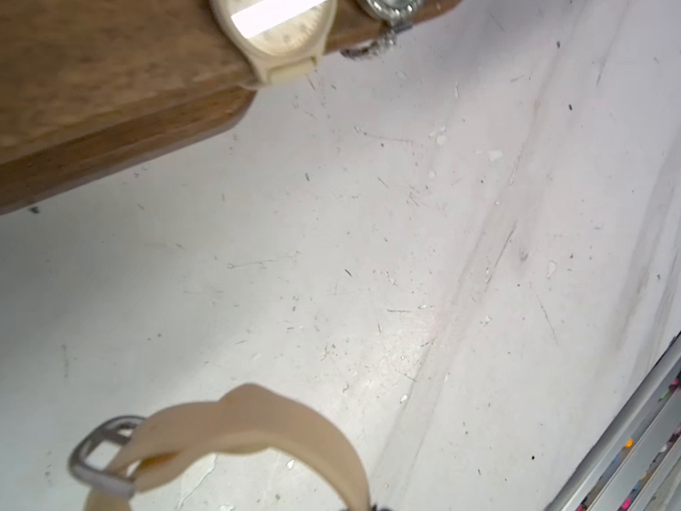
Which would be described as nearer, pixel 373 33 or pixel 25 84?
pixel 25 84

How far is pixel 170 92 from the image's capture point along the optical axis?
0.119 metres

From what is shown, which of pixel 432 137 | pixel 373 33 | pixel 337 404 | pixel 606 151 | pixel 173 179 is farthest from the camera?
pixel 606 151

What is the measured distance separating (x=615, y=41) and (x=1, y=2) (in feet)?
1.053

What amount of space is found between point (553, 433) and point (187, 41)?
26.9 centimetres

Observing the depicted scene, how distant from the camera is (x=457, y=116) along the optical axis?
24.2 cm

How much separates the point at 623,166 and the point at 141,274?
0.958 feet

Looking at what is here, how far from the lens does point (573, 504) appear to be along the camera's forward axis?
272 millimetres

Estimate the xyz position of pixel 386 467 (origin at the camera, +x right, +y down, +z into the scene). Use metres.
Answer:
(0.024, 0.101, 0.222)

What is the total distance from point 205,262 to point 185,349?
0.115 feet

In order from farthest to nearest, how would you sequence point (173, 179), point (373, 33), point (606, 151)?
point (606, 151) > point (173, 179) > point (373, 33)

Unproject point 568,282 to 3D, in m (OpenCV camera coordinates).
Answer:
(0.141, 0.016, 0.269)

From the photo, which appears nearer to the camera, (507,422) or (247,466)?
(247,466)

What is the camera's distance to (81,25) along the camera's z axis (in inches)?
4.24

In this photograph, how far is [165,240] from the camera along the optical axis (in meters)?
0.190

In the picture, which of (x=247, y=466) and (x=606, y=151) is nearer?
(x=247, y=466)

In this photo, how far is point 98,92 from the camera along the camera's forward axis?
112 mm

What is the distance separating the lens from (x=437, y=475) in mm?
233

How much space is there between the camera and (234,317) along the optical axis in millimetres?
199

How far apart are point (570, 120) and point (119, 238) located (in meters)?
0.254

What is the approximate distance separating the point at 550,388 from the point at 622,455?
87 millimetres

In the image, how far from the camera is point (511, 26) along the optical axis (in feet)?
0.844

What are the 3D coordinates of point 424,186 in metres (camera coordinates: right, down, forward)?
(0.044, -0.033, 0.234)
